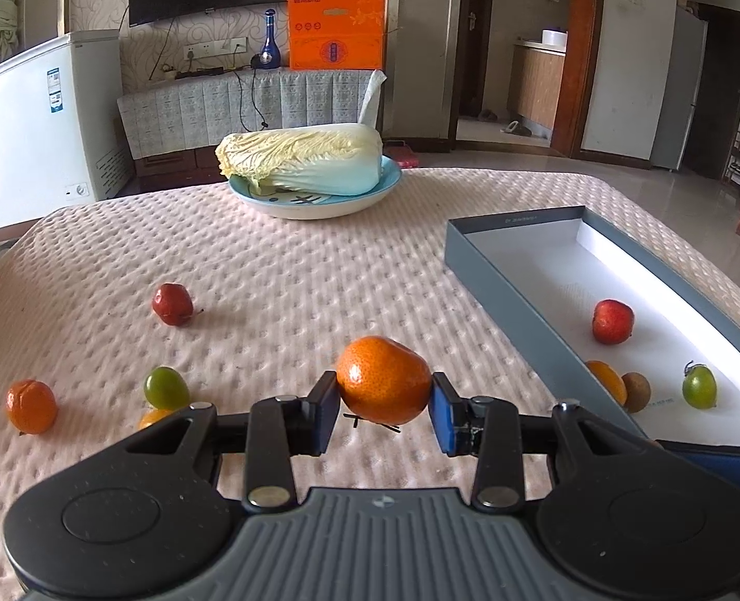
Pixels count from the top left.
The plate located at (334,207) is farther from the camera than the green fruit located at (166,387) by 0.178 metres.
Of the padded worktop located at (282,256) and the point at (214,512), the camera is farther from the padded worktop located at (282,256).
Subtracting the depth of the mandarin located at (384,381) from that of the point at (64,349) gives 0.106 metres.
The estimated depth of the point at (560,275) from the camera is 0.325 metres.
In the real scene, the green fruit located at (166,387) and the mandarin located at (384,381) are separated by 0.142 metres, point to point.
